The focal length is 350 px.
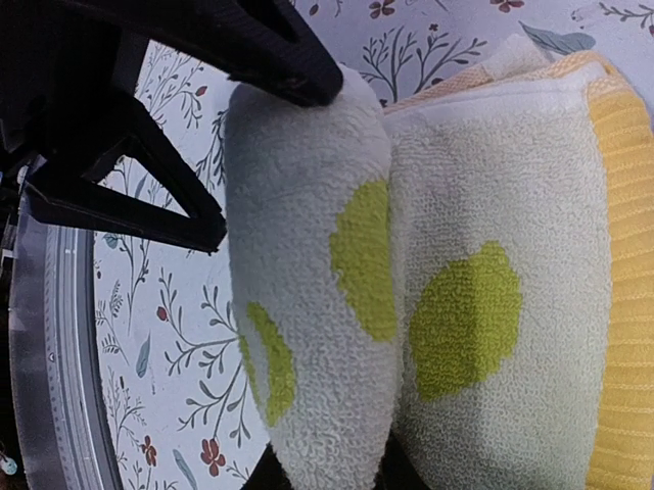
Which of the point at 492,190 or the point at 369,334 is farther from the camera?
the point at 492,190

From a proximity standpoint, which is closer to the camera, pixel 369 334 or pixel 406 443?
pixel 369 334

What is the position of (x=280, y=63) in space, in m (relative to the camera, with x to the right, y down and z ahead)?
(-0.010, -0.036, 0.064)

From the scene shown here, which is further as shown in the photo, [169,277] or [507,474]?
[169,277]

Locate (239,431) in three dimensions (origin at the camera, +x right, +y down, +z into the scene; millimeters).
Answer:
(-37, 78, 126)

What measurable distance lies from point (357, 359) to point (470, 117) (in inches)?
2.90

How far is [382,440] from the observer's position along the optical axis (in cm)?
6.0

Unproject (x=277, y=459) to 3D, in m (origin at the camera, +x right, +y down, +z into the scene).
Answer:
(-0.011, 0.047, 0.064)

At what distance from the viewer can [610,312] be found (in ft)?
0.207

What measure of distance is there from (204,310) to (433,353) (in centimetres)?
10.5

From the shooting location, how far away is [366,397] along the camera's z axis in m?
0.060

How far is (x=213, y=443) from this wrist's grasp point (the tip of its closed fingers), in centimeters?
7.7

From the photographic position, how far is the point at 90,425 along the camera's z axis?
210mm

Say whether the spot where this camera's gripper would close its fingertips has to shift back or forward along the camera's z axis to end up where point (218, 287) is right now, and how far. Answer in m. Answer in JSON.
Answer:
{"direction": "forward", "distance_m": 0.053}

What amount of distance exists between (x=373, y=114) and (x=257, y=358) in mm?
59

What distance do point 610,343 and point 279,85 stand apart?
0.096 m

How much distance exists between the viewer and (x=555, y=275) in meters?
0.072

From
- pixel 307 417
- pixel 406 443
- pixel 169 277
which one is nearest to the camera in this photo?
pixel 307 417

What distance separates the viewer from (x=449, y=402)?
80 millimetres

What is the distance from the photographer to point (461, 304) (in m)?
0.083

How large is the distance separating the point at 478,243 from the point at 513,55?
67 millimetres

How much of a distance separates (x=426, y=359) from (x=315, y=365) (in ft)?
0.125

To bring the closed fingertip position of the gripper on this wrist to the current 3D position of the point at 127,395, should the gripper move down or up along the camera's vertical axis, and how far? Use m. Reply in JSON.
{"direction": "down", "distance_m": 0.044}

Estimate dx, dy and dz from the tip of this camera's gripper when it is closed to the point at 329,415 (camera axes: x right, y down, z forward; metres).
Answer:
(-0.001, -0.021, -0.035)

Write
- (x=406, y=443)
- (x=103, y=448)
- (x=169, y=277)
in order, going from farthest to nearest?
(x=103, y=448)
(x=169, y=277)
(x=406, y=443)

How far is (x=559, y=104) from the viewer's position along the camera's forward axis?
0.077 meters

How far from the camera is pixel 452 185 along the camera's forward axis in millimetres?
89
